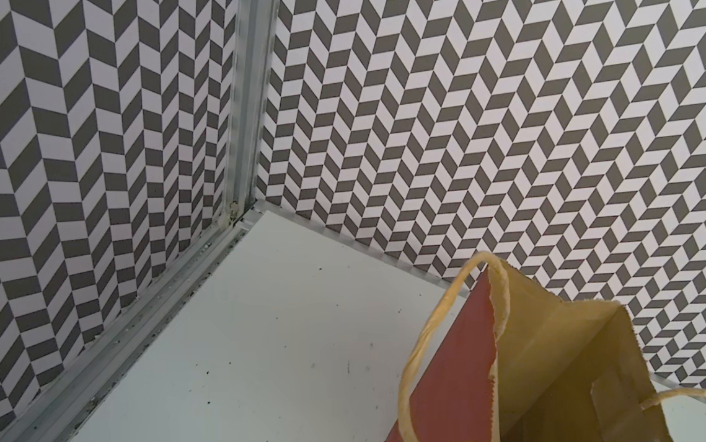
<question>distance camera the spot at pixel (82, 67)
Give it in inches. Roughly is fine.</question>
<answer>Approximately 12 in.</answer>
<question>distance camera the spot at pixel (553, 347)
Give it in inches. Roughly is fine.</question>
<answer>Approximately 12 in.</answer>
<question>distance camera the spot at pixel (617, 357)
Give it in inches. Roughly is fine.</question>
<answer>Approximately 10 in.</answer>
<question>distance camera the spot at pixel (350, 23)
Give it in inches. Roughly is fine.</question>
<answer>Approximately 18 in.</answer>
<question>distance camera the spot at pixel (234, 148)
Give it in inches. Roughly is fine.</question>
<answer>Approximately 22 in.</answer>
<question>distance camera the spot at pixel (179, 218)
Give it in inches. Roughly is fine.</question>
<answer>Approximately 20 in.</answer>
